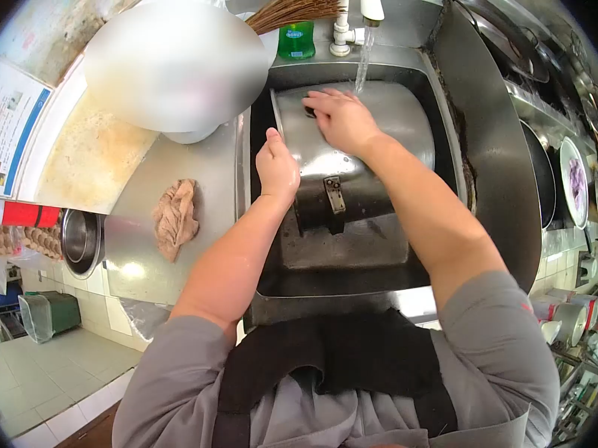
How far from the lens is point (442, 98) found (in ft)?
1.321

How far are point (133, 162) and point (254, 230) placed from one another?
0.377 meters

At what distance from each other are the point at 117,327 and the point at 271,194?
74.87 inches

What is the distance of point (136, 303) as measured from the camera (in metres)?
0.799

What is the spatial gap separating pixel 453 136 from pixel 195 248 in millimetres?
603

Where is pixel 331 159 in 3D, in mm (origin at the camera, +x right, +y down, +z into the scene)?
(57, -112, 386)

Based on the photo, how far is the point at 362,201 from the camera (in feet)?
1.448

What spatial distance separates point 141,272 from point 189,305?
10.32 inches

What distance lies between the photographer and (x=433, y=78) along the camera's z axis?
407 millimetres

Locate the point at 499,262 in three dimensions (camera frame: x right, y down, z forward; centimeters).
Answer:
(23.5, 4.3, 18.9)

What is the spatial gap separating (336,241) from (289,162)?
427 mm

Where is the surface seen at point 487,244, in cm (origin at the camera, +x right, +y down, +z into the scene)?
(21.8, 2.2, 19.8)

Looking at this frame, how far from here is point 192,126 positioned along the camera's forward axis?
38.7 centimetres

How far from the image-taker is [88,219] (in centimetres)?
48.6

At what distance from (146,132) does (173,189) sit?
16.4 cm

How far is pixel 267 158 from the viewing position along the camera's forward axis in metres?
0.342

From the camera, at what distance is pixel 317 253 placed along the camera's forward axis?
2.362 ft

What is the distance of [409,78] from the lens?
438 mm
